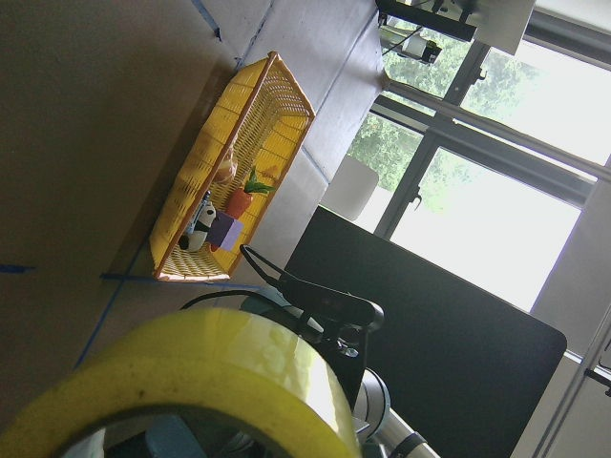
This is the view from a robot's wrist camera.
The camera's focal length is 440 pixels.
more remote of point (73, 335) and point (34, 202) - point (73, 335)
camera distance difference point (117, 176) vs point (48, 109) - 5.9 in
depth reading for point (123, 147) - 24.1 in
